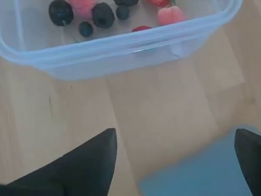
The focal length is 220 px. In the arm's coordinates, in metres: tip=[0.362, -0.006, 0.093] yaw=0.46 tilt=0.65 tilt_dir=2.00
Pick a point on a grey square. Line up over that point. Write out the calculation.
Grey square: at (210, 187)
Spot straight below the gripper: (165, 157)
Error right in the picture ~ 0.036 m
Error up in the picture ~ -0.026 m
Picture right, in the arm's axes = (cos(yaw), sin(yaw)) = (cos(0.46), sin(0.46)) = (0.896, 0.444)
Picture up, in the arm's axes = (-sin(yaw), cos(yaw)) = (-0.444, 0.896)
Move = error right * picture right + error up * picture up = 0.036 * (0.896, 0.444) + (-0.026) * (-0.444, 0.896) = (0.044, -0.007) m
New position = tip + move = (0.362, -0.006) + (0.044, -0.007) = (0.406, -0.013) m
Distance to move = sqrt(0.044**2 + (-0.007)**2) = 0.045 m
Lined up before moving (within 0.02 m)? 0.045 >= 0.02, so no
